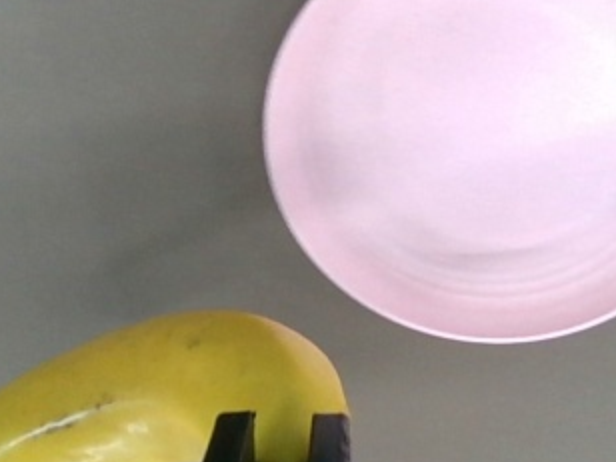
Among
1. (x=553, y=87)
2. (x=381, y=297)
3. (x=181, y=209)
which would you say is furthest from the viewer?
(x=181, y=209)

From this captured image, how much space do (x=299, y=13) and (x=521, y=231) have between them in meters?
0.143

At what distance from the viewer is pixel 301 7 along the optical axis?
338mm

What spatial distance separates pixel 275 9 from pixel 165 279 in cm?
16.1

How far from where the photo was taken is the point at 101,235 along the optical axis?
1.364ft

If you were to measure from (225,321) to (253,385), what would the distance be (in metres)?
0.022

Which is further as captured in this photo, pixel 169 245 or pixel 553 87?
pixel 169 245

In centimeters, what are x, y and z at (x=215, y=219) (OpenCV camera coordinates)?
(-4.7, -0.7, 39.8)

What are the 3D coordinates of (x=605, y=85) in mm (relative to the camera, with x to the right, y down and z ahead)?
(126, -62, 320)

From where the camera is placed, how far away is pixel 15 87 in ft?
1.260

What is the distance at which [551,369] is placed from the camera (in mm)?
401

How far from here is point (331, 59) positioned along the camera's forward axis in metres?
0.333

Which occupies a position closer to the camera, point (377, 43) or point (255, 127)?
point (377, 43)

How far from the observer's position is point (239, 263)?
1.336 feet

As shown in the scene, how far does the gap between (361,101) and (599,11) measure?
107 millimetres

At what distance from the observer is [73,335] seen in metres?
0.452

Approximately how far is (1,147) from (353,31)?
198mm

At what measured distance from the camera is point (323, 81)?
1.110 ft

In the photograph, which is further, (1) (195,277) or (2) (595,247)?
(1) (195,277)

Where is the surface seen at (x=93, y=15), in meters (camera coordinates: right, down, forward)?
(-0.100, -0.101, 0.358)

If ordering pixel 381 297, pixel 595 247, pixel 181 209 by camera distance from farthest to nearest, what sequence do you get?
pixel 181 209 → pixel 381 297 → pixel 595 247

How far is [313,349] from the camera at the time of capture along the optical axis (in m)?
0.182

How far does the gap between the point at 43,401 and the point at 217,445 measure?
0.240 ft
